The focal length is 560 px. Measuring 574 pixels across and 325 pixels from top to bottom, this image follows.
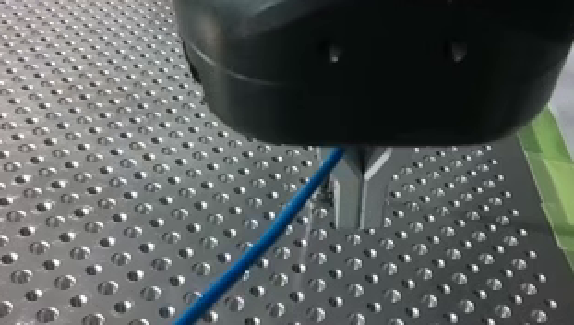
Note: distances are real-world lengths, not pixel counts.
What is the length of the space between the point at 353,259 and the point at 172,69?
0.24m

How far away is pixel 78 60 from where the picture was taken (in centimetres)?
45.3

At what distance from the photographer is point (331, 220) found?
13.06 inches

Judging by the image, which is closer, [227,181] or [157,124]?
[227,181]

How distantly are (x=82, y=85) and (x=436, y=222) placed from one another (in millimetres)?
270

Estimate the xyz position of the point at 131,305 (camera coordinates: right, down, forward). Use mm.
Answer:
(-72, 67, 263)

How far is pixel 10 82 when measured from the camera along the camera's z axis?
0.41m

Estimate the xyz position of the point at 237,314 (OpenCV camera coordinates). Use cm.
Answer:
(-2.4, 7.2, 26.5)

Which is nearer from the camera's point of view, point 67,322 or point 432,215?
point 67,322

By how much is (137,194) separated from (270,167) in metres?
0.09

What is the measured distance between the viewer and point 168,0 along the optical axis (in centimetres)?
58.8

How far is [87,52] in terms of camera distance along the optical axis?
0.47m

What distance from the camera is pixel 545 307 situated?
0.972 feet

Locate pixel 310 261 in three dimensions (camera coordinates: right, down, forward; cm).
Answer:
(1.3, 5.4, 30.1)

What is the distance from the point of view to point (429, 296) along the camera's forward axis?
0.959 feet

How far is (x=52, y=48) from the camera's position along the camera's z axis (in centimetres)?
46.3

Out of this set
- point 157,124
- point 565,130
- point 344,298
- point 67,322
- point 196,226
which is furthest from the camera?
point 565,130

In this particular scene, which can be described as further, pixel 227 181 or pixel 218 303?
pixel 227 181

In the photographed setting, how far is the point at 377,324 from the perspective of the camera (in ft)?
0.89

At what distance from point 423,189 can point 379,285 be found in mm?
102

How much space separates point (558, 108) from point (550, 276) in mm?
251

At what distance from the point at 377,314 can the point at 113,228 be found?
146 mm

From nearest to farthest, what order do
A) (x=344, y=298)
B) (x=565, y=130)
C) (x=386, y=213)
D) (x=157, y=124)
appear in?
(x=344, y=298) → (x=386, y=213) → (x=157, y=124) → (x=565, y=130)
